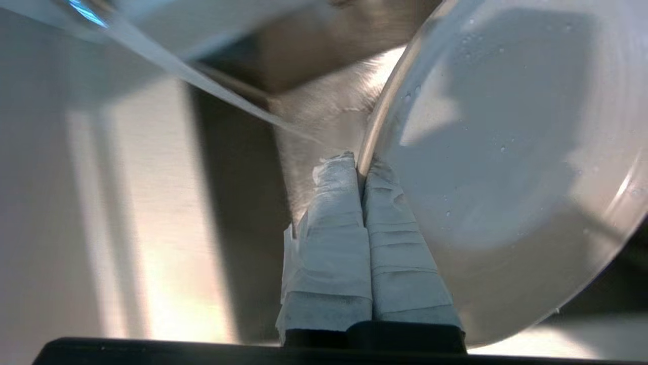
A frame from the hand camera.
Tell me the distance from the camera to the spot at pixel (349, 141). Measure in millimetres. 593
depth from camera for the spot at pixel (307, 170)
Measure in millimetres. 619
